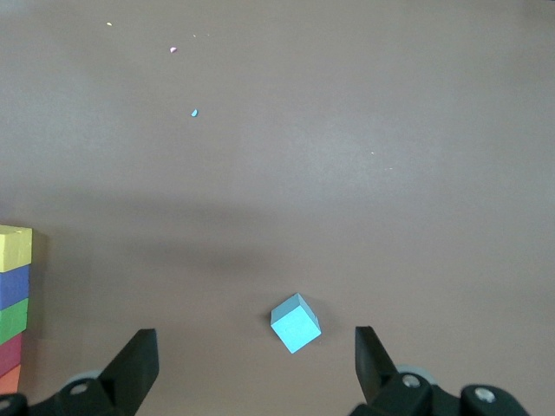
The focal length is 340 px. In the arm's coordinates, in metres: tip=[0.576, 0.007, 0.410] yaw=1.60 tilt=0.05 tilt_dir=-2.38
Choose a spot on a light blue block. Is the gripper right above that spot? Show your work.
Light blue block: pixel (296, 325)
Spot straight below the gripper: (278, 224)
Offset right in the image: about 0.027 m
Offset up in the image: about -0.153 m
Image right, in the arm's axes = (cos(yaw), sin(yaw)) = (cos(1.60), sin(1.60)) = (-0.029, 1.000)
Image up, in the arm's axes = (-sin(yaw), cos(yaw)) = (-1.000, -0.029)
Move = offset right * image right + offset up * image up = 0.027 * (-0.029, 1.000) + (-0.153) * (-1.000, -0.029) = (0.152, 0.031) m
Goal = tip + move = (0.576, 0.007) + (0.152, 0.031) = (0.728, 0.038) m
Length of the move = sqrt(0.152^2 + 0.031^2) = 0.155 m
Lined up (within 0.02 m)? 0.155 >= 0.02, so no
